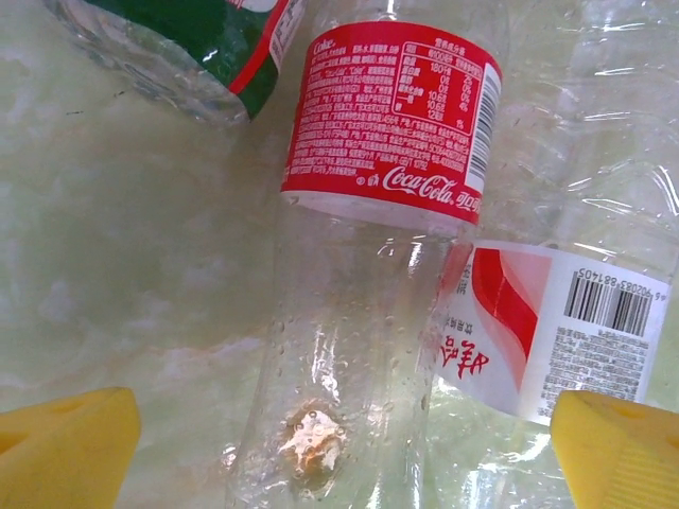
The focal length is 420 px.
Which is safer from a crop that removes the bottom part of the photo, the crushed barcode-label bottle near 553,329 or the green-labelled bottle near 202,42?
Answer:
the green-labelled bottle
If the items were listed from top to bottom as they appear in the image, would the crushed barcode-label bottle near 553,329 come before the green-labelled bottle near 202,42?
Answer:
no
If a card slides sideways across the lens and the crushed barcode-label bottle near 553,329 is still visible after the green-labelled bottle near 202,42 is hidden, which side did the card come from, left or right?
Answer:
left
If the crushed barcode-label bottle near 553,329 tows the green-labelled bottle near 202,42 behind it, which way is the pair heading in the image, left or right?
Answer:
right
